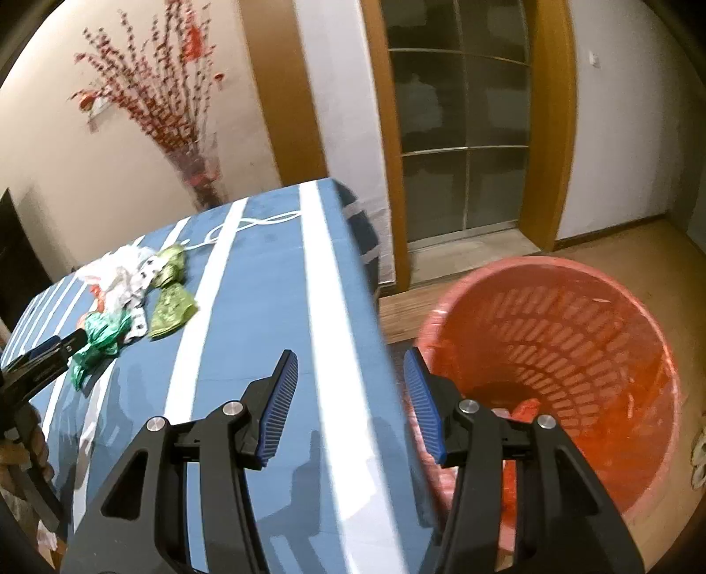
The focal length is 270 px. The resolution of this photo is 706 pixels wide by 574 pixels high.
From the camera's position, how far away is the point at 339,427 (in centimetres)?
14.9

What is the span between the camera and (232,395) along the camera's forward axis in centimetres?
17.2

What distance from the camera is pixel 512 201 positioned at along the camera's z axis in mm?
1375

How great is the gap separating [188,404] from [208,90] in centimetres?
67.8

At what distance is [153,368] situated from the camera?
19.7 centimetres

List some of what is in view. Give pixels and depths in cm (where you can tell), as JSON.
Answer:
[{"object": "floor", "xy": [618, 243]}, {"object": "red basket", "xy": [574, 336], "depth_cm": 24.9}]

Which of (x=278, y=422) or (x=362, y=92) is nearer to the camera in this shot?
(x=278, y=422)

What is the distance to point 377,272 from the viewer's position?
0.691 metres

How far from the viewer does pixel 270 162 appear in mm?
796

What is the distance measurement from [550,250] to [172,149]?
177.8 centimetres

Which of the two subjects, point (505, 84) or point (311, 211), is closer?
point (311, 211)

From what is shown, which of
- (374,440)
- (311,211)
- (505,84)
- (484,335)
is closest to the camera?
(374,440)

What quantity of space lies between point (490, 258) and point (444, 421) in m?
1.477

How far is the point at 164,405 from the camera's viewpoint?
0.548 ft

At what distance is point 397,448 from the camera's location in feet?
0.441

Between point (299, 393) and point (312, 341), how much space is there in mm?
44

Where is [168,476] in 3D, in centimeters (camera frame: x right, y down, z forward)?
(-4.7, 4.9, 4.5)

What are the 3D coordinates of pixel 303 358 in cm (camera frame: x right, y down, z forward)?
(-3.5, 5.1, 19.1)
